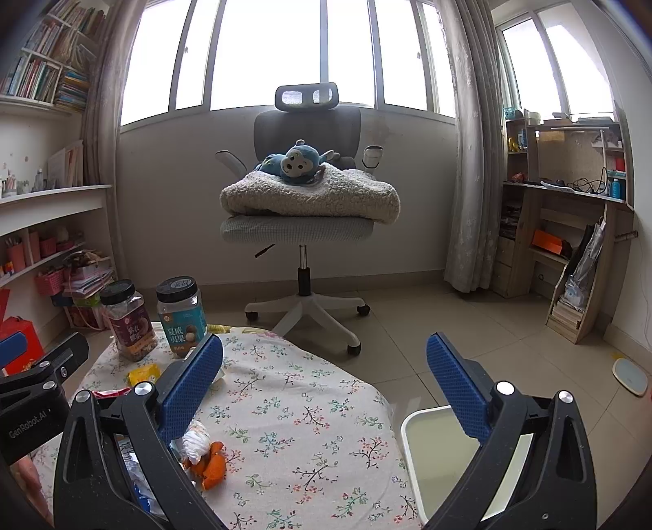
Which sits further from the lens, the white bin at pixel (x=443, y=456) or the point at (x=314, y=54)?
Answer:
the point at (x=314, y=54)
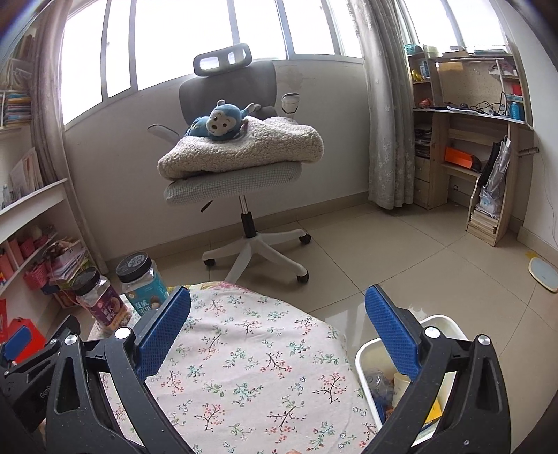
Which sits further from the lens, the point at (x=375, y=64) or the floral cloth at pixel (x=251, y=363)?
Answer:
the point at (x=375, y=64)
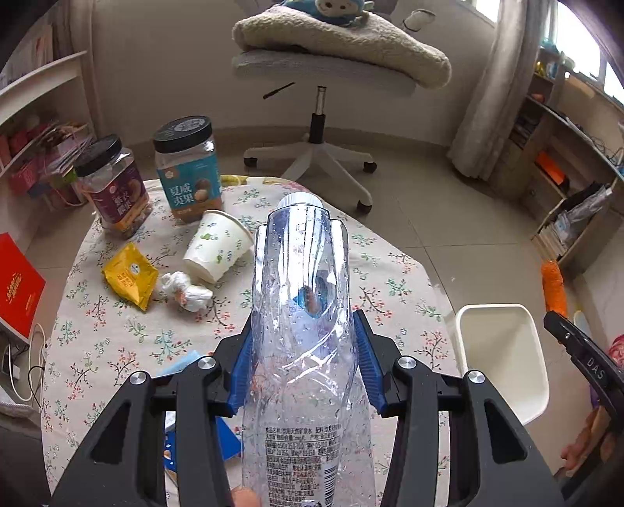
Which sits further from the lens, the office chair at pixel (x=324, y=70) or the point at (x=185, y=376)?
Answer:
the office chair at pixel (x=324, y=70)
